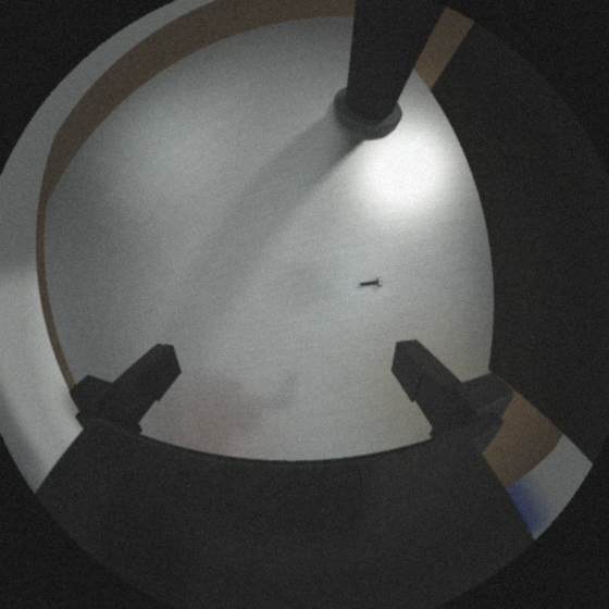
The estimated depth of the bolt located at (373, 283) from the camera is 0.22 m.
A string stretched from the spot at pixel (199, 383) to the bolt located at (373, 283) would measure 0.29 m.
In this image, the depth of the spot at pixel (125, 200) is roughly 0.23 m.
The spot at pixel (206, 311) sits 0.25 m from the camera.
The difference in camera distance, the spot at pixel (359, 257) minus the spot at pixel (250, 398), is -0.05 m.
